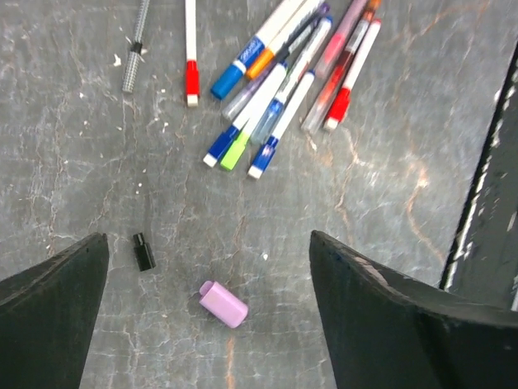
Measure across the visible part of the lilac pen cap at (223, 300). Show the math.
Physical span ≈ 2.3 cm
Edges: (214, 314), (230, 292)
Apparent span = sqrt((230 - 214)^2 + (314 - 292)^2) = 27 px
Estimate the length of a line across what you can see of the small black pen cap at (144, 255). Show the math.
Physical span ≈ 3.3 cm
Edges: (139, 233), (148, 269)
Apparent span = sqrt((148 - 139)^2 + (269 - 233)^2) = 37 px
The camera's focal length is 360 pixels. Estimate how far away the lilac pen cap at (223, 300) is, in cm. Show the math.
Distance = focal length * physical span / apparent span = 360 * 2.3 / 27 = 30.7 cm
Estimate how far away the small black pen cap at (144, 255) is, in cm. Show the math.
Distance = focal length * physical span / apparent span = 360 * 3.3 / 37 = 32.1 cm
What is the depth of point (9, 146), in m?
0.330
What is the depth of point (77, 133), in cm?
33.0
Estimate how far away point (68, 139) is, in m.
0.330
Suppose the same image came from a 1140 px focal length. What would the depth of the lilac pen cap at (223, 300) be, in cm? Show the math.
Distance = focal length * physical span / apparent span = 1140 * 2.3 / 27 = 97.1 cm
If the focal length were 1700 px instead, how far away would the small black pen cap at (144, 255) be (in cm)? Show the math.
Distance = focal length * physical span / apparent span = 1700 * 3.3 / 37 = 151.6 cm
